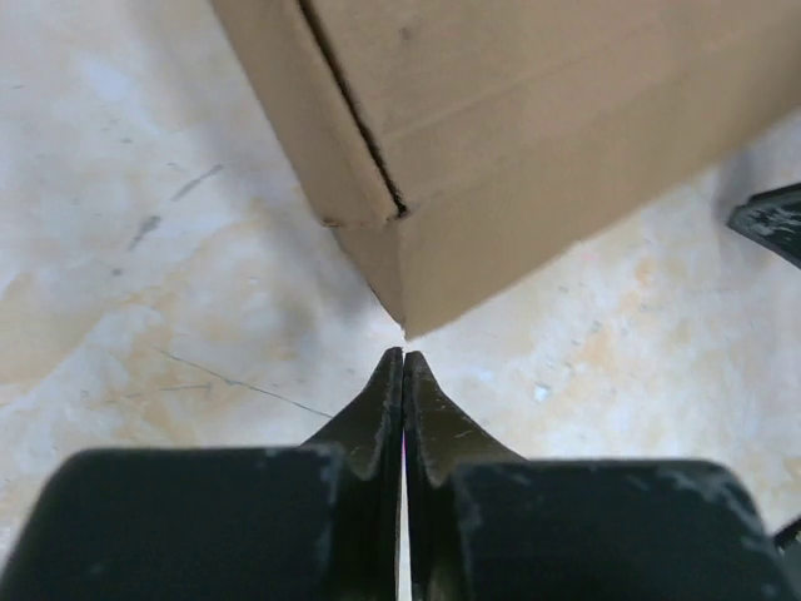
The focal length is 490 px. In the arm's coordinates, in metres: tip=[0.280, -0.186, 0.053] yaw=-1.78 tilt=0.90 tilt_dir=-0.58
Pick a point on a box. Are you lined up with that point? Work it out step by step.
Box: at (526, 125)
Going straight down, the gripper lands at: (366, 345)
Offset right in the picture ≈ 0.017 m
Offset up in the picture ≈ 0.064 m
Picture right, in the arm's axes = (cos(yaw), sin(yaw)) = (cos(-1.78), sin(-1.78)) = (-0.208, -0.978)
Picture up, in the arm's axes = (-sin(yaw), cos(yaw)) = (0.978, -0.208)
Move = offset right × picture right + offset up × picture up = 0.017 × (-0.208, -0.978) + 0.064 × (0.978, -0.208) = (0.059, -0.030) m
Goal = tip + move = (0.280, -0.186) + (0.059, -0.030) = (0.339, -0.216) m
Length of the move = √(0.059² + (-0.030)²) = 0.066 m
Lined up (within 0.02 m)? 0.066 ≥ 0.02, so no
